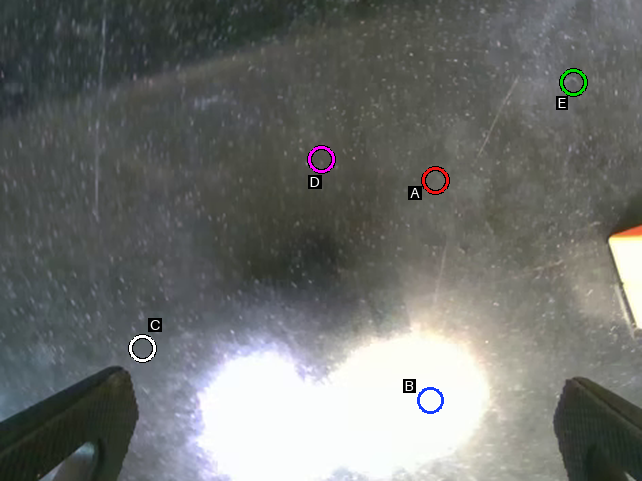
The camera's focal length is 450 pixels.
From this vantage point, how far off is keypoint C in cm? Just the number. 21.8
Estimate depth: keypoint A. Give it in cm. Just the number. 22.5
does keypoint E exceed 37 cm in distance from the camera no
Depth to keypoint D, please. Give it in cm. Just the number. 22.5
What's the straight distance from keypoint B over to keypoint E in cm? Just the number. 18.3
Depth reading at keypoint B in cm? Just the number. 21.9
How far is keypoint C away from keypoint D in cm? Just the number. 12.7
